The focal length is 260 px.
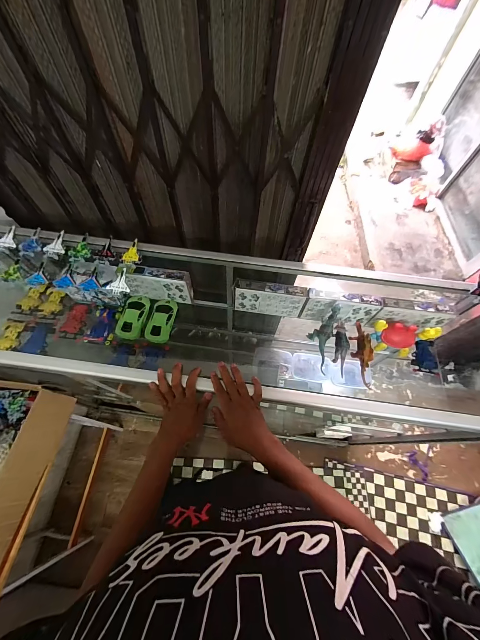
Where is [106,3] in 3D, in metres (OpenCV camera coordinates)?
(-0.276, -0.656, 0.536)

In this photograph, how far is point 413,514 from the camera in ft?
4.55

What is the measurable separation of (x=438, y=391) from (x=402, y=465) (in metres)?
0.67

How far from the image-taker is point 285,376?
128.6cm

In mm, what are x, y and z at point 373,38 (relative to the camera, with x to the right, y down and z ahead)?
(246, -521, 478)

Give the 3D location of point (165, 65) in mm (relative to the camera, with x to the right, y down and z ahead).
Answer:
(-169, -580, 590)

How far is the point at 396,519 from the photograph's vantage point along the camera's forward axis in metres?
1.38

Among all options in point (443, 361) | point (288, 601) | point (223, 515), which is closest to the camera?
point (288, 601)

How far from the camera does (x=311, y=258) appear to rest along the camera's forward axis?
242.2 centimetres

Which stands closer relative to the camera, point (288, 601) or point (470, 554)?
point (288, 601)

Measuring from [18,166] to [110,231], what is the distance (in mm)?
303

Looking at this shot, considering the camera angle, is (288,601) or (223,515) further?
(223,515)

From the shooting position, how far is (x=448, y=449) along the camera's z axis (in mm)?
1578

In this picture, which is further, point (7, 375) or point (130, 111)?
point (7, 375)

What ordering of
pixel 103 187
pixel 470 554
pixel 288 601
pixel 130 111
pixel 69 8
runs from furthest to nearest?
1. pixel 470 554
2. pixel 103 187
3. pixel 130 111
4. pixel 69 8
5. pixel 288 601

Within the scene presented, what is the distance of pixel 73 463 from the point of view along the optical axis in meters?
1.42

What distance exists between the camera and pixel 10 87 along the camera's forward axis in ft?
2.10

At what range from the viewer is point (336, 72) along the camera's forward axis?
52.5 cm

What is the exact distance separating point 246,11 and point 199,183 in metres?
0.40

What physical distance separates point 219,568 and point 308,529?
98 millimetres

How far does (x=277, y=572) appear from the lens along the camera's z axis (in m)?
0.21

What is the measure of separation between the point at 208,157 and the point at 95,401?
4.698 feet

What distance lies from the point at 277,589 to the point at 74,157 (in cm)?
100.4
